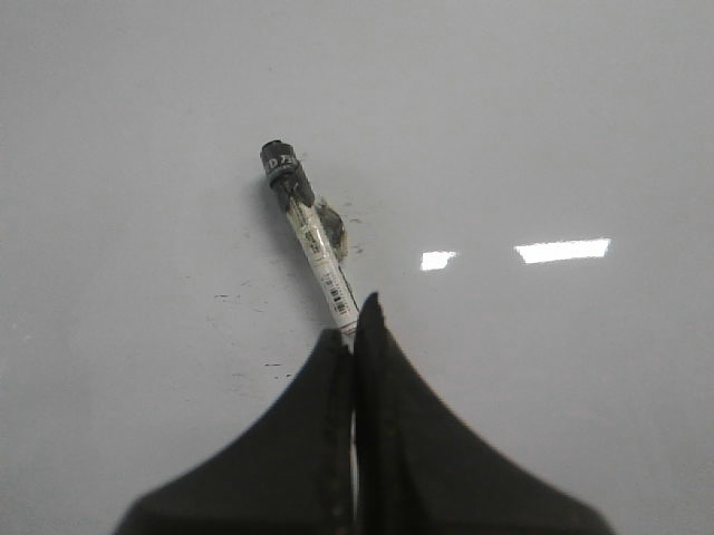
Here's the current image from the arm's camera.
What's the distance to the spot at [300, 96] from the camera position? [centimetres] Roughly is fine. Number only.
34

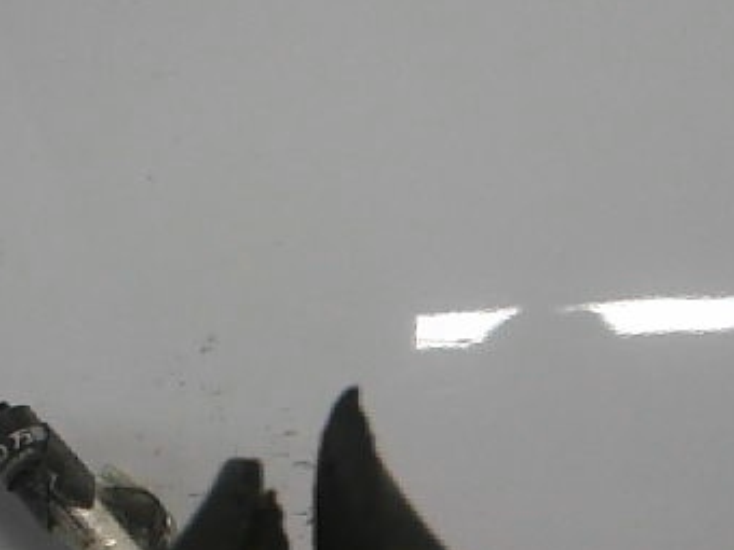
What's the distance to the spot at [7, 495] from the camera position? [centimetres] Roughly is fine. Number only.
34

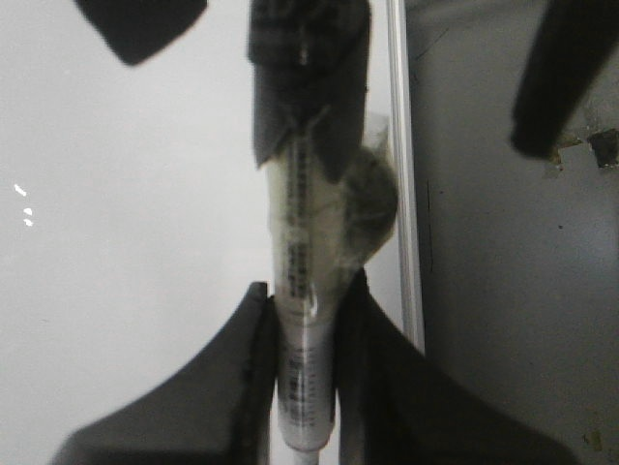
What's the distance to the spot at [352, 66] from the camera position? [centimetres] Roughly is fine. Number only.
8

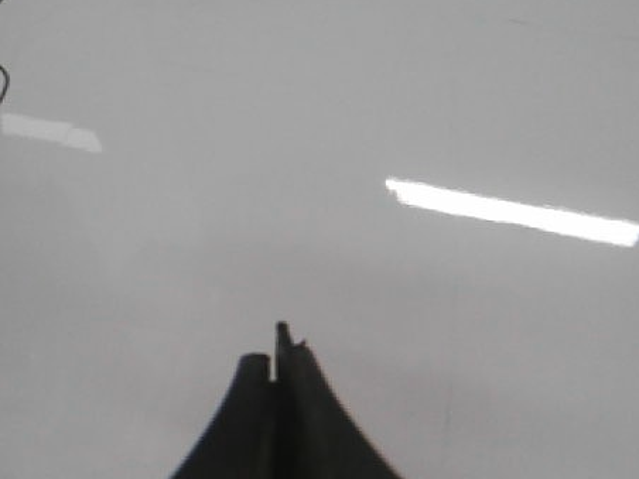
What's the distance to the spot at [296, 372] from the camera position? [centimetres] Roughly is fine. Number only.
10

